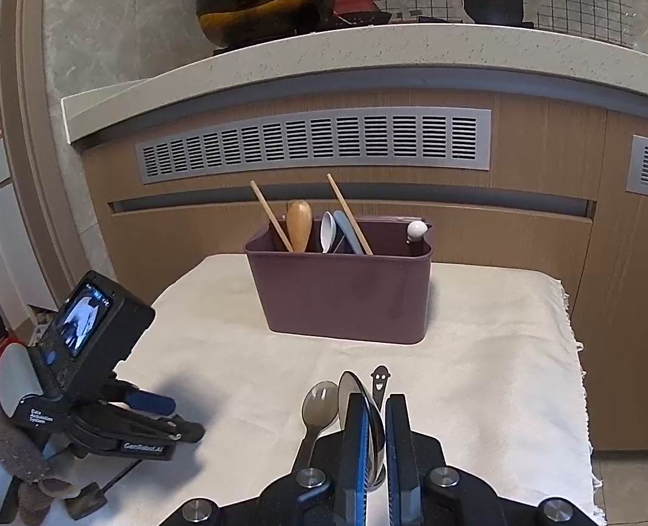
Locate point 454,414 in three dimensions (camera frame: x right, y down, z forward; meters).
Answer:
(0.108, 0.126, 0.279)

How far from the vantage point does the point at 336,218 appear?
0.398 meters

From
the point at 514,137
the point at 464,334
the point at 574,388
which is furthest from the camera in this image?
the point at 514,137

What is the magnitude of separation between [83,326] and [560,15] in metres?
1.124

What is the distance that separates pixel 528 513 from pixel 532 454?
0.220 meters

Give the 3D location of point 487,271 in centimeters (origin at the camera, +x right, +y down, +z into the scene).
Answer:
(21.9, 0.8, 46.6)

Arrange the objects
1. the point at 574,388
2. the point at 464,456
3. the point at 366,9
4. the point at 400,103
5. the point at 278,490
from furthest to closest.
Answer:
the point at 366,9 > the point at 400,103 > the point at 574,388 > the point at 464,456 > the point at 278,490

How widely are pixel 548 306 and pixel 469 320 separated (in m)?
0.102

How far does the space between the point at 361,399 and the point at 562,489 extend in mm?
205

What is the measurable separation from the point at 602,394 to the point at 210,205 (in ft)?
2.573

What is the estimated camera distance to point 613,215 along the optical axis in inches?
15.04

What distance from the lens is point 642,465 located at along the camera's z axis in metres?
0.556

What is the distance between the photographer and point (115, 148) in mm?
636

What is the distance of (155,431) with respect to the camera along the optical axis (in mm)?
229

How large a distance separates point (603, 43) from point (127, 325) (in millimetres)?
530

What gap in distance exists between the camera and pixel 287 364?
1.216ft

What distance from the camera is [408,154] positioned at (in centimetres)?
46.2

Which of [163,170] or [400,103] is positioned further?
[163,170]

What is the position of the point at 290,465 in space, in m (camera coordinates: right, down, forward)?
(-0.031, 0.158, 0.261)

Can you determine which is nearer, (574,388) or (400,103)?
(574,388)

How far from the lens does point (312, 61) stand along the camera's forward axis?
16.73 inches

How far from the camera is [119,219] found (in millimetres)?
721
